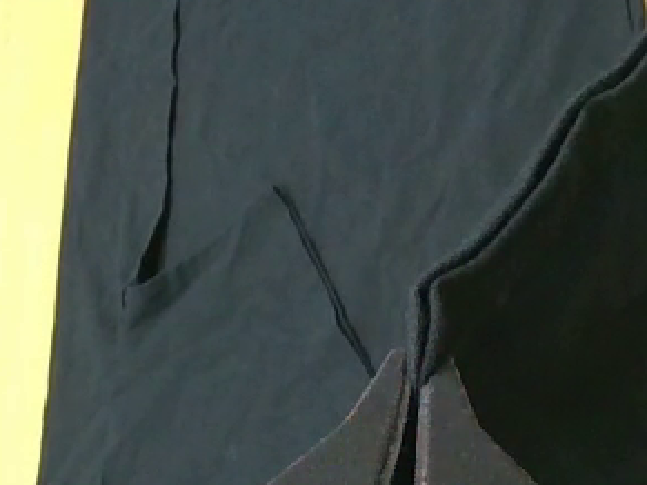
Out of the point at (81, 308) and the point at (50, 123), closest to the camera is the point at (81, 308).
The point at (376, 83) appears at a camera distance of 41.5 cm.
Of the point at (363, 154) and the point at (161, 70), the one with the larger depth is the point at (161, 70).
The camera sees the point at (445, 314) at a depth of 13.4 cm.
